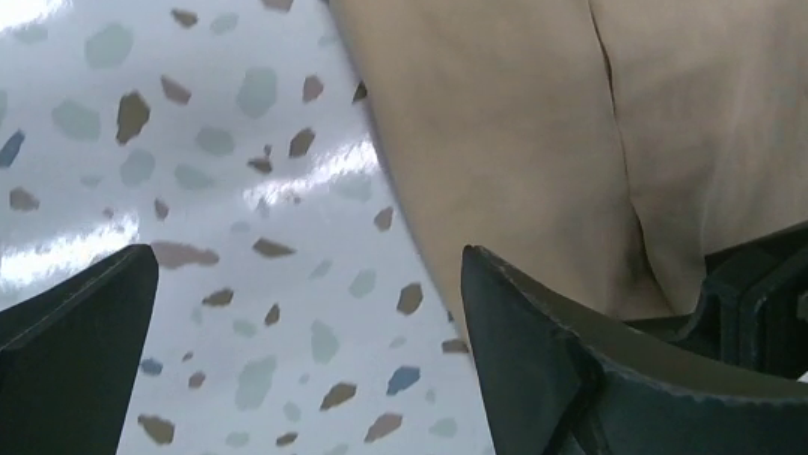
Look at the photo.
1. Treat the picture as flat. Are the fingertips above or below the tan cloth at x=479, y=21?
Below.
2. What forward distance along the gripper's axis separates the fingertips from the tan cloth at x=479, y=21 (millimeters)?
Around 129 millimeters.
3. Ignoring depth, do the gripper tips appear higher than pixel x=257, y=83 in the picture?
No.
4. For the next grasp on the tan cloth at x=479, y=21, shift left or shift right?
Right.
